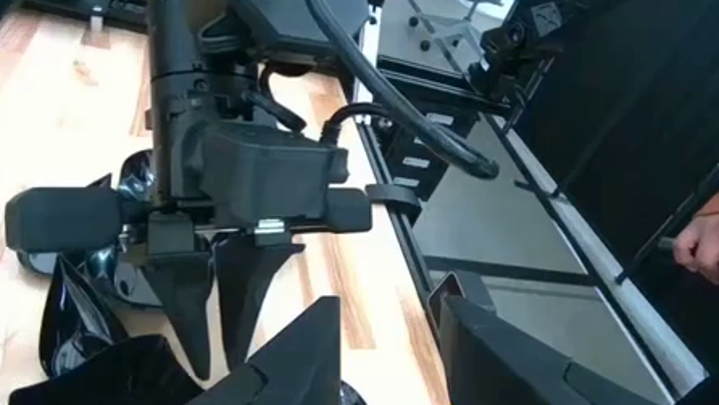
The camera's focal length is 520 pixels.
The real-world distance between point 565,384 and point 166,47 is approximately 9.4 inches.
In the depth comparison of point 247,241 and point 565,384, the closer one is point 565,384.
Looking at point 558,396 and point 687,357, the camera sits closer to point 558,396.
